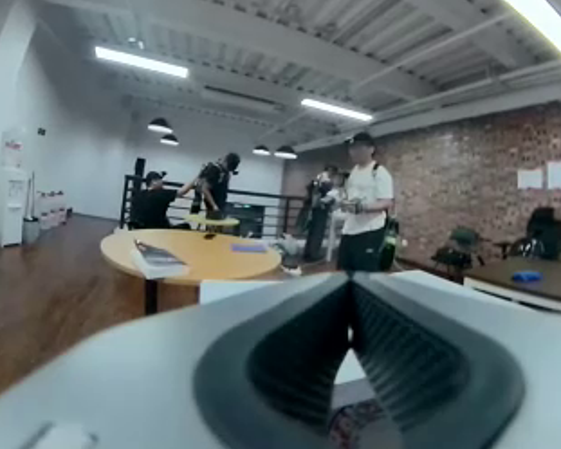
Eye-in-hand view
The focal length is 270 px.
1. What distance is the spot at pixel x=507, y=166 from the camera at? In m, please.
It's 2.44 m away.
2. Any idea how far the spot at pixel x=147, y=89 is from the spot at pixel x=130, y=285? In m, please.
It comes to 3.49 m.
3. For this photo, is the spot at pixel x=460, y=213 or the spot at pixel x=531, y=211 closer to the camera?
The spot at pixel x=531, y=211 is closer to the camera.
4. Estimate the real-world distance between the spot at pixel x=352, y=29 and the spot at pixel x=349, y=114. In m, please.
Best guess: 1.48 m.
